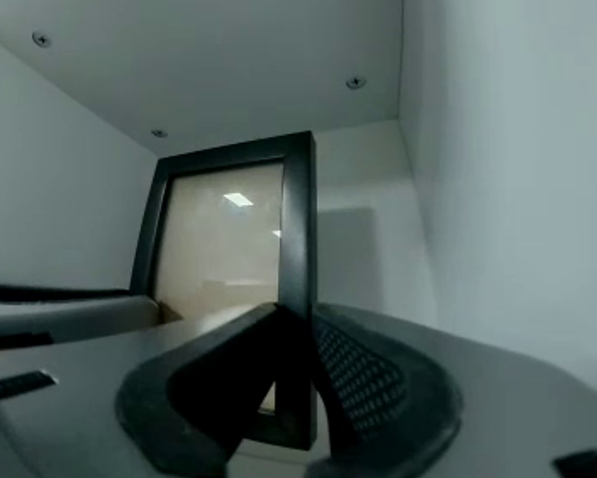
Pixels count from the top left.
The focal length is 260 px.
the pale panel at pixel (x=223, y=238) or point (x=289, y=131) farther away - point (x=289, y=131)
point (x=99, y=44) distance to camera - 10.7 centimeters
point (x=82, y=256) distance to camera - 17.0 centimeters
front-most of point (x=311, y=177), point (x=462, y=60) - point (x=462, y=60)
